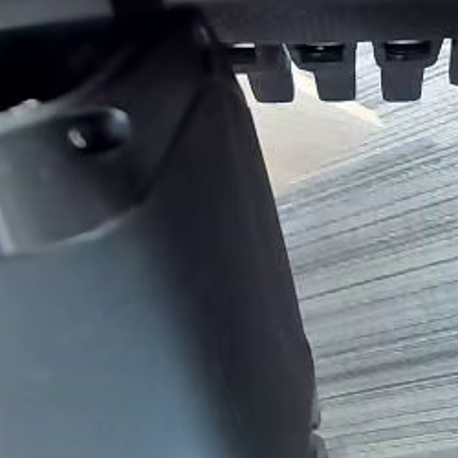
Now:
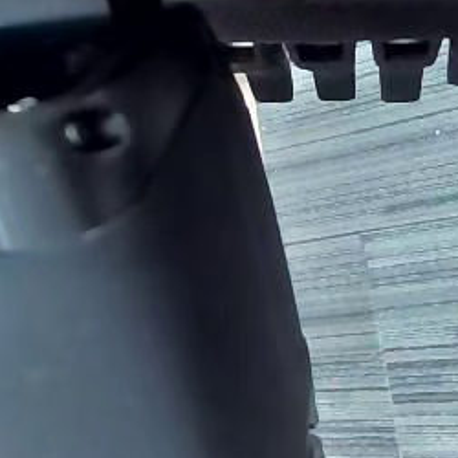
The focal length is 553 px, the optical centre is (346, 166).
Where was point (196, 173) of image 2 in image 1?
on the gripper
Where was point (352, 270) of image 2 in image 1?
hidden
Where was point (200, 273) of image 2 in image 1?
on the gripper
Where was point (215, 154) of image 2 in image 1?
on the gripper
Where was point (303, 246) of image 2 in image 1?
hidden
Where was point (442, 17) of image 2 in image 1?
on the gripper
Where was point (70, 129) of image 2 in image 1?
on the gripper
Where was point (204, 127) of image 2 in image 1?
on the gripper
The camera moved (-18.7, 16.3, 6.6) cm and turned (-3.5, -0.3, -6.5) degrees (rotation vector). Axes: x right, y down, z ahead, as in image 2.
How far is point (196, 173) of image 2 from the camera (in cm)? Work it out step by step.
Match in image 1: it moves with the camera, so can't triangulate
Estimated depth ≈ 6.0 cm
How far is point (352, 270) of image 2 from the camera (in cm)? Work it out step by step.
Match in image 1: hidden, so can't triangulate
Estimated depth ≈ 64.4 cm
